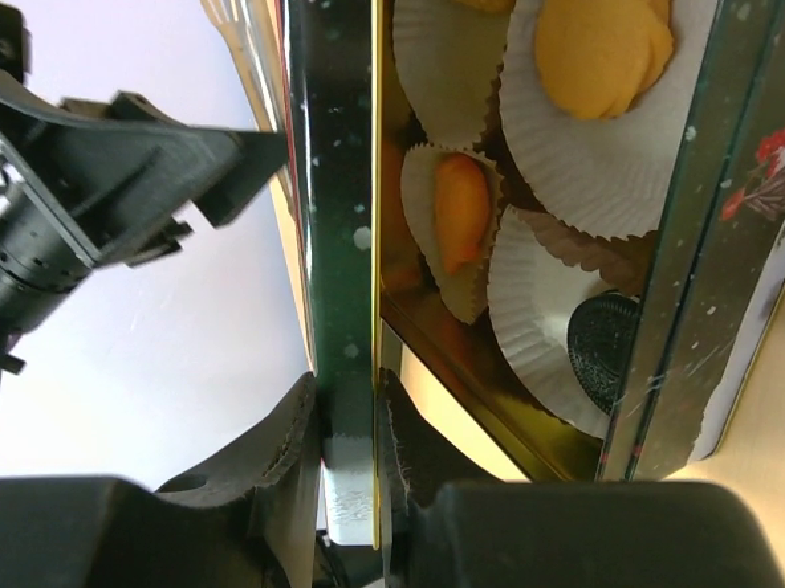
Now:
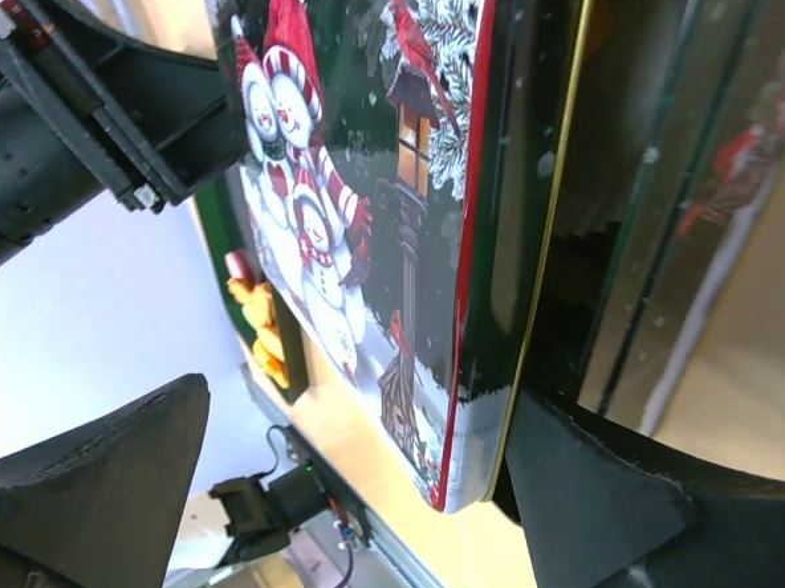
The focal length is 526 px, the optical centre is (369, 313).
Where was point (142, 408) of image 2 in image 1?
on the gripper
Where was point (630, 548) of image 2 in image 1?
on the gripper
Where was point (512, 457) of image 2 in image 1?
on the gripper
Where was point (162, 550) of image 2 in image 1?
on the gripper
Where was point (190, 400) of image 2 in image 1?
on the gripper
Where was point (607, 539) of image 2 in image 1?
on the gripper
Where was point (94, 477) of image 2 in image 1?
on the gripper
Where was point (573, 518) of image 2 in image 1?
on the gripper
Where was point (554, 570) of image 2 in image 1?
on the gripper
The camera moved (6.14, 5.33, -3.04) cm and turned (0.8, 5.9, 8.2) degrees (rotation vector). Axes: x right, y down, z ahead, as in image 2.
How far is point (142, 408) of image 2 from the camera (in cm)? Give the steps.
Same point in image 1: it moves with the camera, so can't triangulate
Depth ≈ 11.2 cm
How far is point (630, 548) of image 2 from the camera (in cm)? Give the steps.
Same point in image 1: it moves with the camera, so can't triangulate
Depth ≈ 7.4 cm
